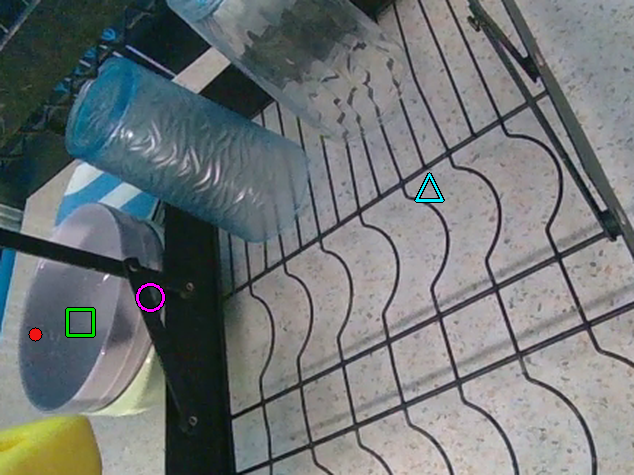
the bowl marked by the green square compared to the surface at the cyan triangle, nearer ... The surface at the cyan triangle
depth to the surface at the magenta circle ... 38.4 centimetres
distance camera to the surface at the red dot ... 48.3 centimetres
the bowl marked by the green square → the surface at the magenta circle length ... 15.5 centimetres
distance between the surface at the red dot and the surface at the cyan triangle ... 34.1 centimetres
